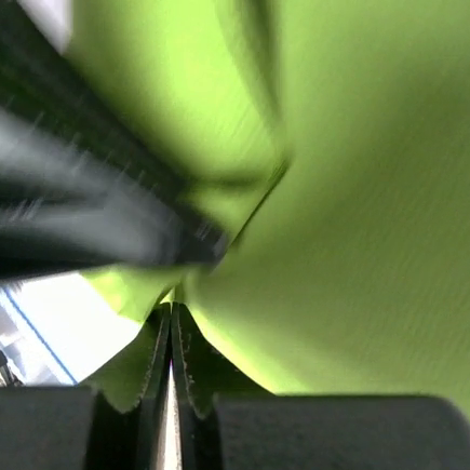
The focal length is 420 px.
Say whether the arm needs to shift left or right to align with the paper napkin located at x=367, y=216.
=> right
